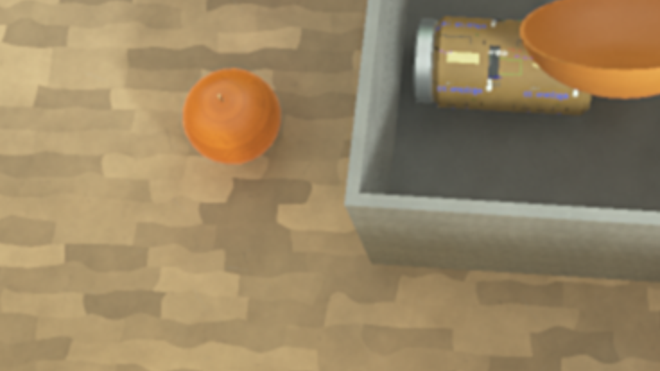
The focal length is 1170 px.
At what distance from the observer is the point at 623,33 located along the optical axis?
89.6 cm

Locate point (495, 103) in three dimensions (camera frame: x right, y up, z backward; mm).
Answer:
(131, 65, -921)

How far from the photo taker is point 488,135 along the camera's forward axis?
0.961 m

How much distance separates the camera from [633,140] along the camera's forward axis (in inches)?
37.10

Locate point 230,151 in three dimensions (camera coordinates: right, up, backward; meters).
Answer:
(-0.077, 0.027, -0.937)

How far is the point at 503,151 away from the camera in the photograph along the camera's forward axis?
0.956 m

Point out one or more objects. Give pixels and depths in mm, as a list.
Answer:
- bowl (625, 42): 892 mm
- jar (485, 69): 905 mm

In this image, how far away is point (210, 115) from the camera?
928mm

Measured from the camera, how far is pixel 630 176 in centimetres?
93.4

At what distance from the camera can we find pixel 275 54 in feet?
3.321

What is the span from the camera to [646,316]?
35.54 inches
